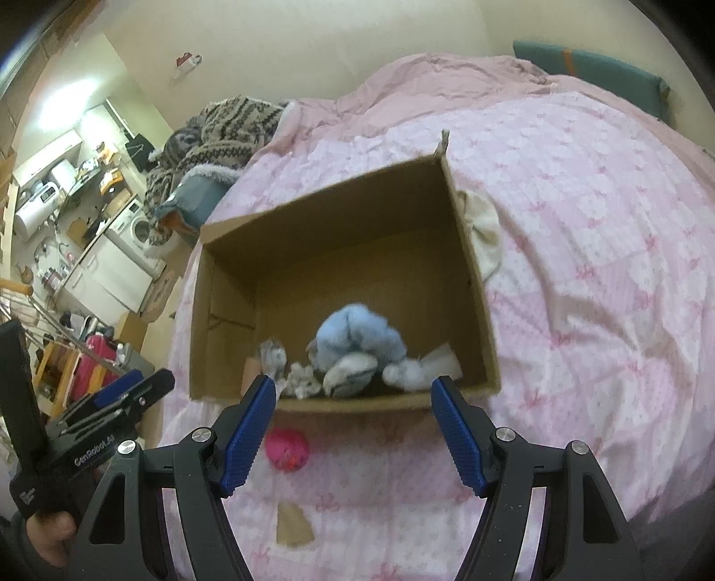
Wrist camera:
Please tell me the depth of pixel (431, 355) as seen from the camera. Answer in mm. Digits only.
245

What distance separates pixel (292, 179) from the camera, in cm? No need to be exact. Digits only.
65

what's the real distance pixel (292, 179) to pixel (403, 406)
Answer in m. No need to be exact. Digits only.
0.65

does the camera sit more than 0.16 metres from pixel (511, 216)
yes

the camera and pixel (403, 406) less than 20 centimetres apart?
yes

